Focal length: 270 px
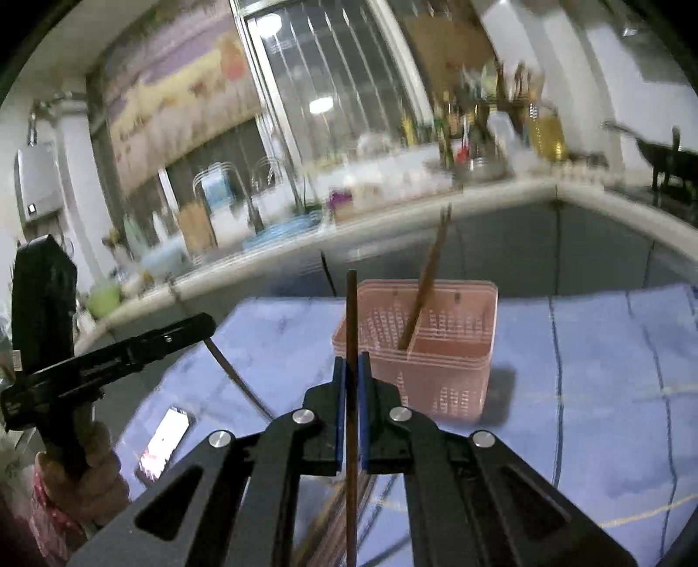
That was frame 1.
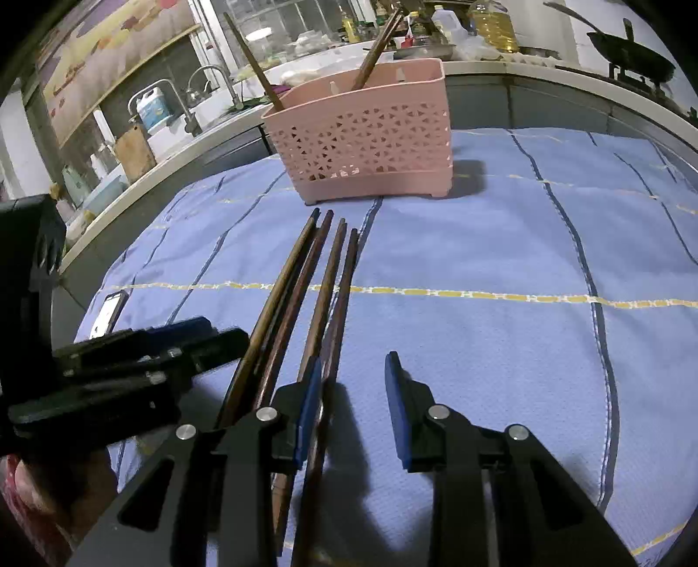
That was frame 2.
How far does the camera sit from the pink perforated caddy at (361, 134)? Depth: 187 mm.
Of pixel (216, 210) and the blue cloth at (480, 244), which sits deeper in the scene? Pixel (216, 210) is more distant.
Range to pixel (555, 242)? About 145 mm.
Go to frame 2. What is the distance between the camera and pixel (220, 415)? 135 mm or so.
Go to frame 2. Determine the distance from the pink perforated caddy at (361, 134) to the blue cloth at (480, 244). Looks like 126 mm.
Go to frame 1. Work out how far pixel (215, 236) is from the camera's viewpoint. 1203 mm.
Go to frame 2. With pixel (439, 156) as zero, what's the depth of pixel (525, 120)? 363 mm more distance.
